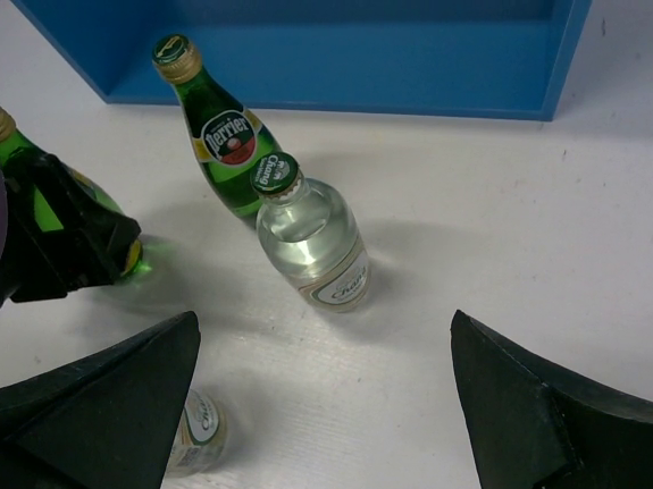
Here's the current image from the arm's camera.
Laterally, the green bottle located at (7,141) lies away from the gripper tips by 211 mm left.
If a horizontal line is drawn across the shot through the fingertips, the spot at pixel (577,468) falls below it.
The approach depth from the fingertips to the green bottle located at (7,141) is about 164 mm.
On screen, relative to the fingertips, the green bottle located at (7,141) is higher.
